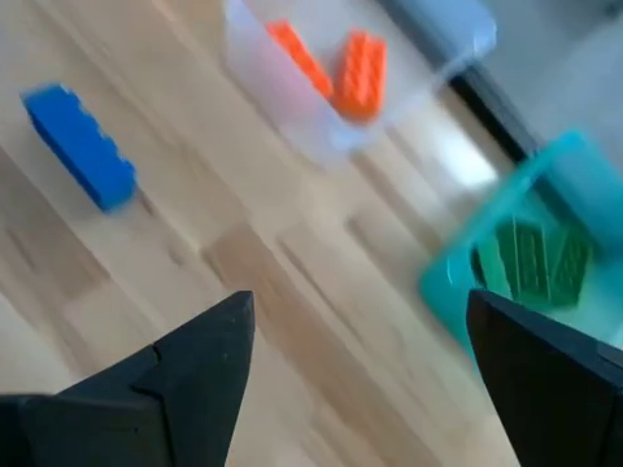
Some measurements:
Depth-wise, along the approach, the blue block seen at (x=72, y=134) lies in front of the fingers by 13 cm.
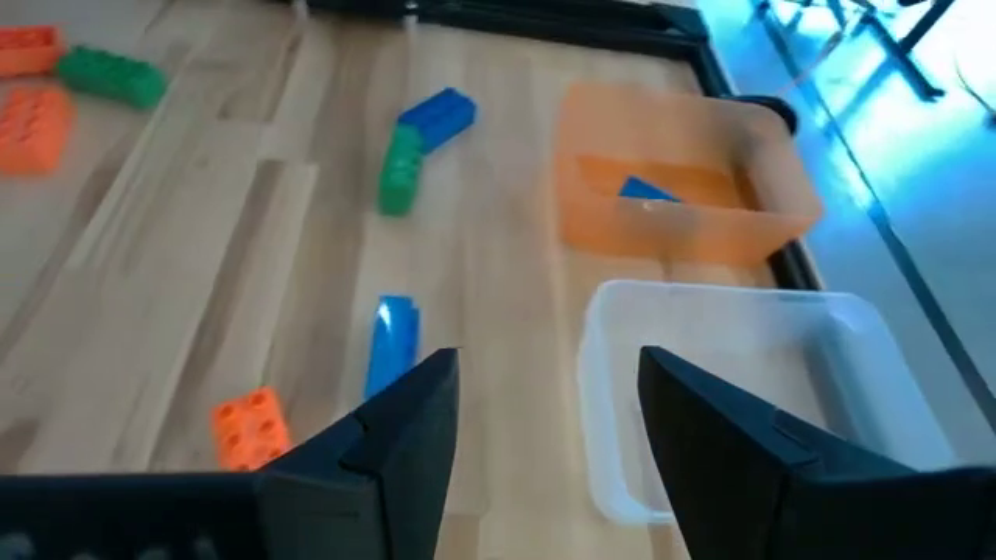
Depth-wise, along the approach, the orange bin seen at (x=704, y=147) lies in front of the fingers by 37 cm.
